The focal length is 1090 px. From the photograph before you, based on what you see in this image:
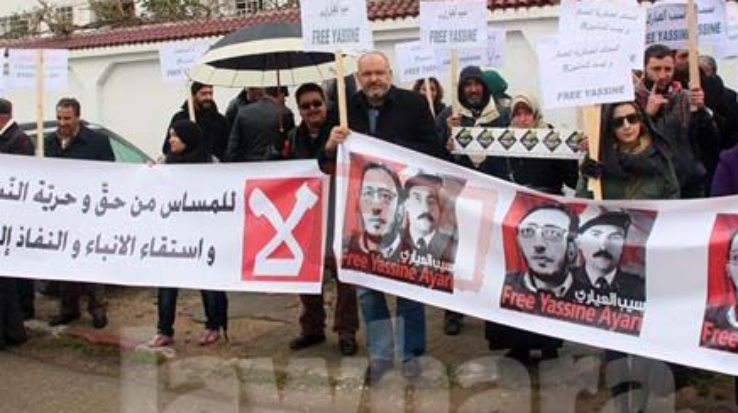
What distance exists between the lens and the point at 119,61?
17.5 m

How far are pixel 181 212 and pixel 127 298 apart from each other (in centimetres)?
256

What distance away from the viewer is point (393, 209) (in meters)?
6.20

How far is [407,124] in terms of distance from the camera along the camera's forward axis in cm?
646

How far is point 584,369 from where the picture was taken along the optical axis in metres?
6.40

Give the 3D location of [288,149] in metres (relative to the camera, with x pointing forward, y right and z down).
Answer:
(8.45, -0.62, -0.44)

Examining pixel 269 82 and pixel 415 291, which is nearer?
pixel 415 291

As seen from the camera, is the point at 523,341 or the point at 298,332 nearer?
the point at 523,341

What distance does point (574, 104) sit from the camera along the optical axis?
5378 mm

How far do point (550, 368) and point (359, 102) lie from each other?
1.97 meters

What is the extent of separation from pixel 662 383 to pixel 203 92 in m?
4.96

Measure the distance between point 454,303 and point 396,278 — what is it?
41 cm

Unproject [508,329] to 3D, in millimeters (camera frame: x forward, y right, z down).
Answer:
(6440, 829, 729)

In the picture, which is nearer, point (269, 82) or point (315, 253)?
point (315, 253)

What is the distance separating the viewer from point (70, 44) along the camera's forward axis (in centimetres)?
1856

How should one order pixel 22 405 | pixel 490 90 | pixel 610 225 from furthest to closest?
1. pixel 490 90
2. pixel 22 405
3. pixel 610 225

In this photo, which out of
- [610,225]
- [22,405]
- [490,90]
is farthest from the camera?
[490,90]

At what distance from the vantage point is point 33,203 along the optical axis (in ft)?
24.2

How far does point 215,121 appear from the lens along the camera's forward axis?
9.29 metres

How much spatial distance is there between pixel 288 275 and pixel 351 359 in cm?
70

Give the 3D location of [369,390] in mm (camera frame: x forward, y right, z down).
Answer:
(6376, 6, 1073)

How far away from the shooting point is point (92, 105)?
1817 centimetres

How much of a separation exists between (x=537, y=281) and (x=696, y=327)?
0.87 m
